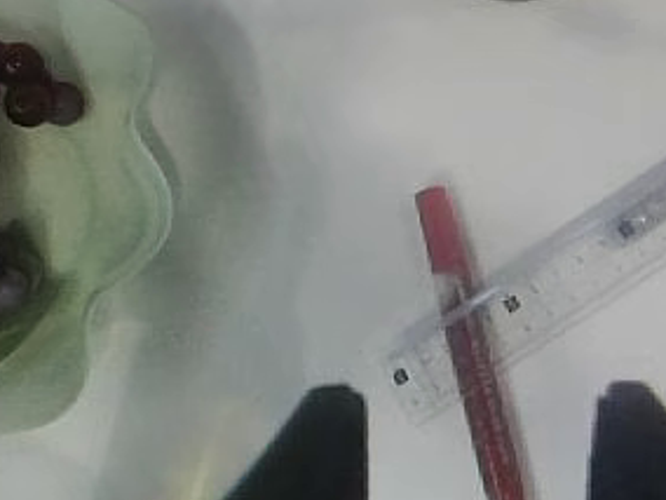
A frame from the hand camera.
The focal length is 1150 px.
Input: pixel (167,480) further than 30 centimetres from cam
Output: Yes.
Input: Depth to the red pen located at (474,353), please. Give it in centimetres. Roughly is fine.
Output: 43 centimetres.
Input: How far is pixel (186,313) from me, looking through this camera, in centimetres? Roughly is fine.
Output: 49 centimetres.
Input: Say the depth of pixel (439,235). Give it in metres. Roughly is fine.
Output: 0.44 metres.
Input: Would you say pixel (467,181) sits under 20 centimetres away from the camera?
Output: No.
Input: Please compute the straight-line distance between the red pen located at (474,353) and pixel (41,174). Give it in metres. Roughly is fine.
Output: 0.21 metres.
